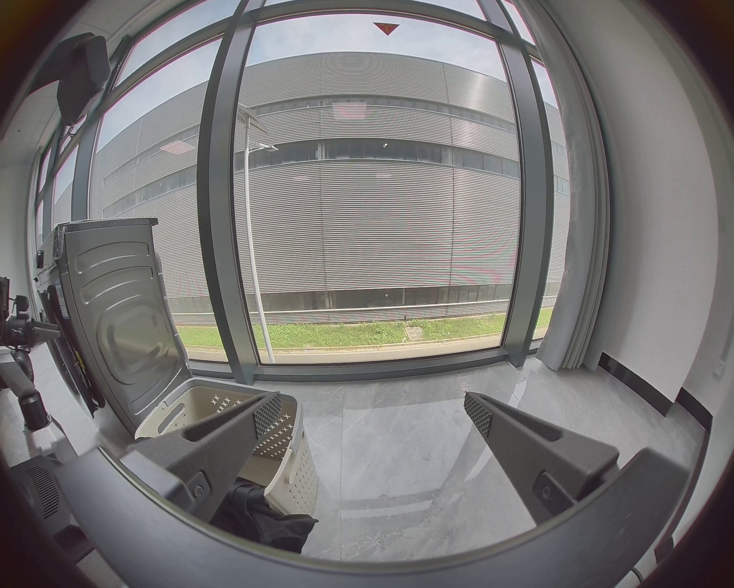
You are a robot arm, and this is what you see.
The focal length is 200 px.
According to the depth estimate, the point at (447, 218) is 834 millimeters from the camera.
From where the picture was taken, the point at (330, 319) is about 934 millimeters away.
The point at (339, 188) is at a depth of 758 millimeters.
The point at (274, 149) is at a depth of 676 millimeters.
